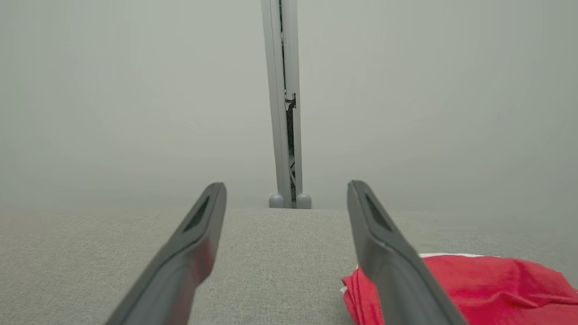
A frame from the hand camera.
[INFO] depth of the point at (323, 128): 71.9cm
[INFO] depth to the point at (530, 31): 58.5cm
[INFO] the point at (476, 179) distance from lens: 72.0cm
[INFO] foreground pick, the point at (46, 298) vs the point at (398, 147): The point at (46, 298)
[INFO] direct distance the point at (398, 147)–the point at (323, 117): 19.2cm
